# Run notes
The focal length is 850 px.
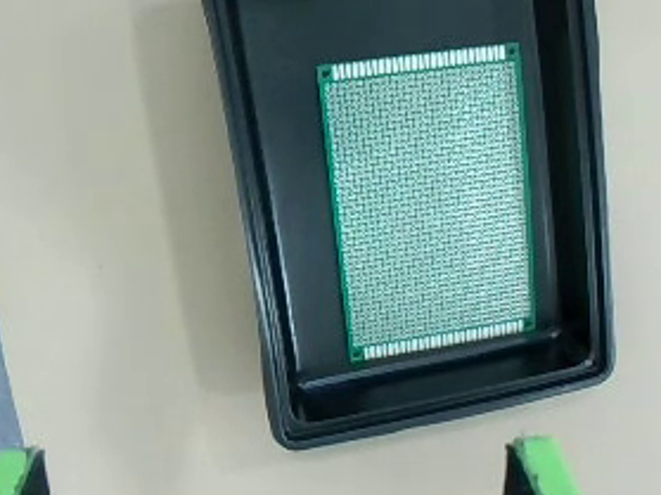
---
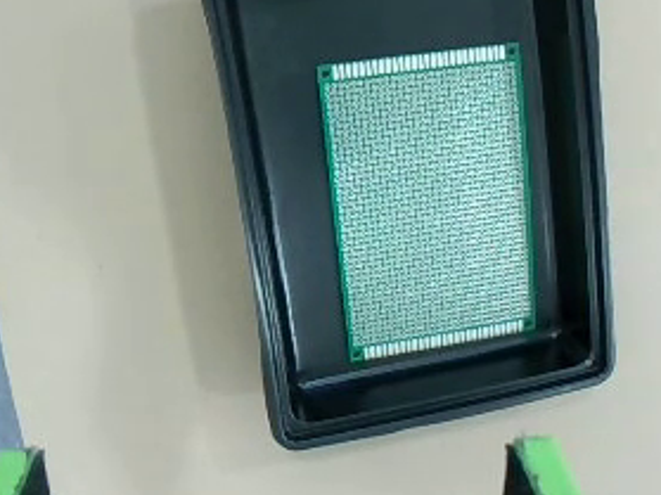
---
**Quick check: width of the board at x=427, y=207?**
Approx. 0.077m.

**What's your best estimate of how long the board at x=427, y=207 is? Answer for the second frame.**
Approx. 0.117m.

